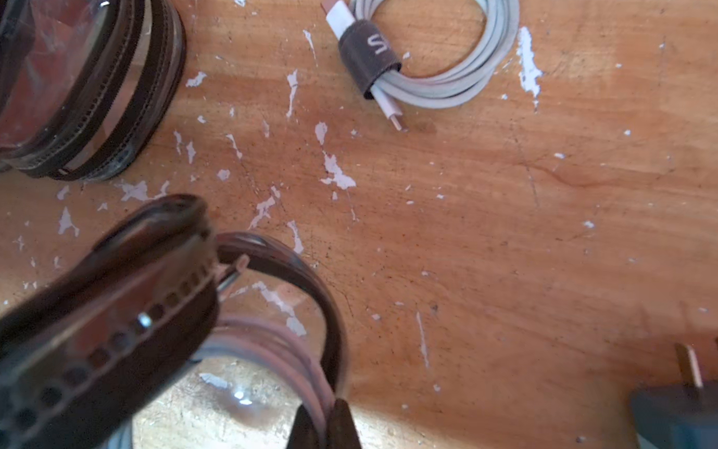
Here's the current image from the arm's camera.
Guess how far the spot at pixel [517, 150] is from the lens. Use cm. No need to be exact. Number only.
15
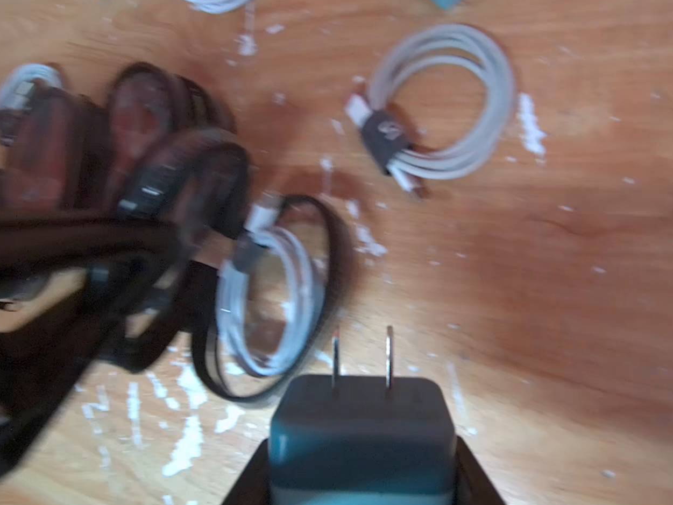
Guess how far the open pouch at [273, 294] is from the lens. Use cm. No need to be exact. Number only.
21
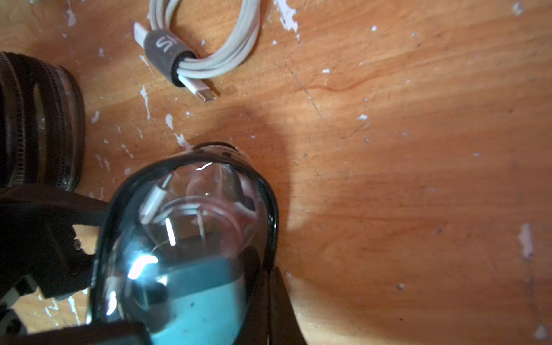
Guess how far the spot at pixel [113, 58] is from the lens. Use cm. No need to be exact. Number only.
14
